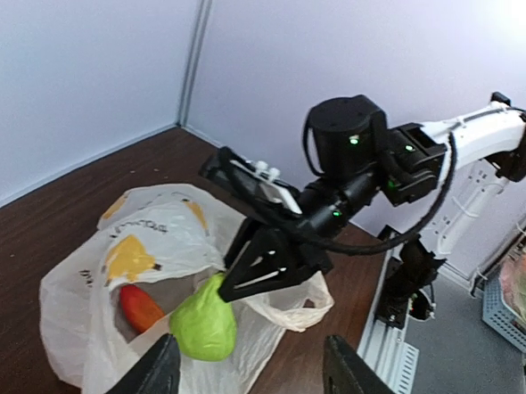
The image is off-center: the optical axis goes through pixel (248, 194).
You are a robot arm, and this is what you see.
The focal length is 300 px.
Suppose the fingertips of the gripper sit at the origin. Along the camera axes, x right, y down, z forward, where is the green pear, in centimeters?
(-4.2, 6.2, 15.6)

